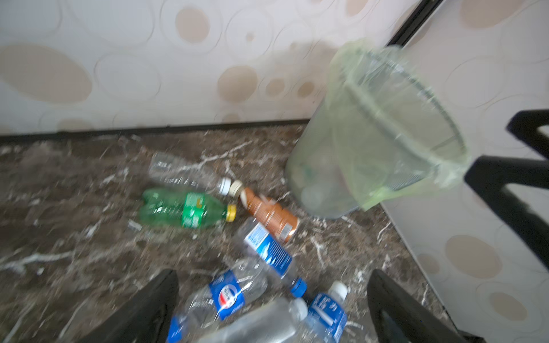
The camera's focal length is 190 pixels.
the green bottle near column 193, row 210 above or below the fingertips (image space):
above
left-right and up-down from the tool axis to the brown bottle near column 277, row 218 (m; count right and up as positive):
0.014, -0.165
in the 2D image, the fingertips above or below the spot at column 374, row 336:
above
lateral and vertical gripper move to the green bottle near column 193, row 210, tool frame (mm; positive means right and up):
-134, -118
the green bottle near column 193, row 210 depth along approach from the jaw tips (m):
0.211
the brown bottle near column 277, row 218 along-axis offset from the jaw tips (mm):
245
